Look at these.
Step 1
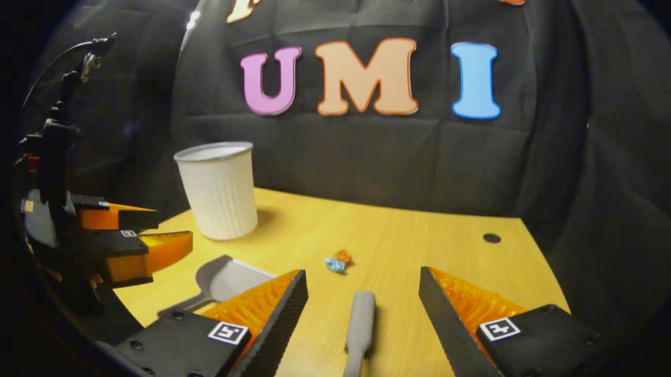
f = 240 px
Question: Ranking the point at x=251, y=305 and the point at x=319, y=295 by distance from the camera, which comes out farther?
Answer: the point at x=319, y=295

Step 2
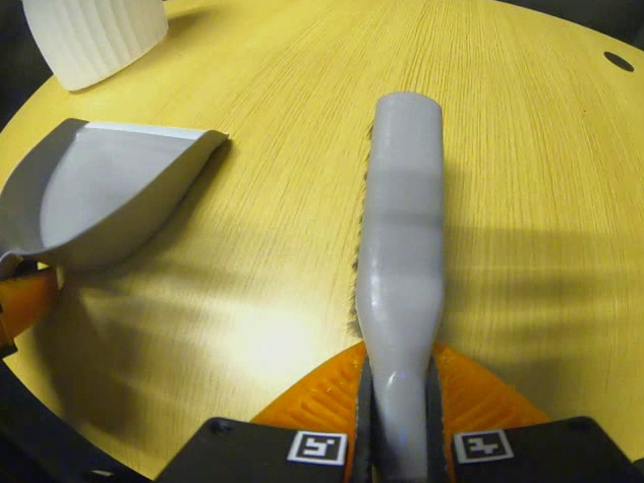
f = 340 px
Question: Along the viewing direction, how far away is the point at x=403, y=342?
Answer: ~10.3 centimeters

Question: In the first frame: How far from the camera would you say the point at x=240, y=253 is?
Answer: ~48.7 centimeters

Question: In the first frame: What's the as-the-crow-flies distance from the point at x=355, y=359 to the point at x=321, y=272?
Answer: ~23.4 centimeters

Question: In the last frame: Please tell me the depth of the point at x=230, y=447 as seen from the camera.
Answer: ~6.8 centimeters

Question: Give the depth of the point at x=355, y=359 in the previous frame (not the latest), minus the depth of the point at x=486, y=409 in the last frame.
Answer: 12.9 centimeters

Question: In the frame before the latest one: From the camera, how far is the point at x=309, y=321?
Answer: ~31.8 centimeters

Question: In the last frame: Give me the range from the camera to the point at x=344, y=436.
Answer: ~7.3 centimeters

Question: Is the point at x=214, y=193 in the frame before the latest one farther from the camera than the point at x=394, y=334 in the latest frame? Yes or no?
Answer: yes

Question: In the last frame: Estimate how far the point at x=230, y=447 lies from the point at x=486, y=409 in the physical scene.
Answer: ~7.6 centimeters

